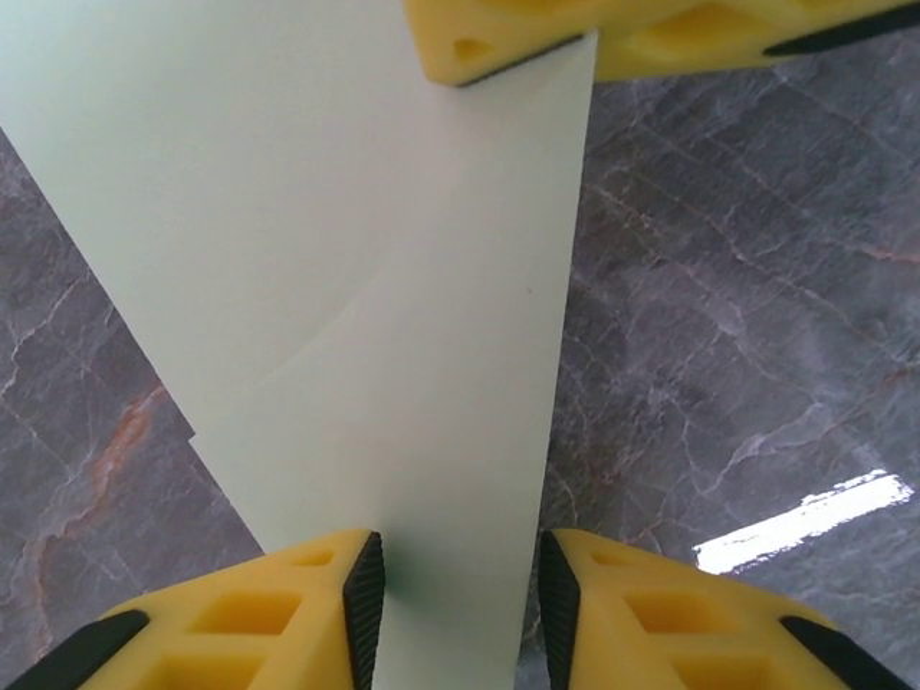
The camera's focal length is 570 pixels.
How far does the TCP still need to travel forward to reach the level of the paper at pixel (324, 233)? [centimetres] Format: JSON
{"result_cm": 3.4}
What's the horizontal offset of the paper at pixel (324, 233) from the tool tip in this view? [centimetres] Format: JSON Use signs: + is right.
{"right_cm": -2.6}
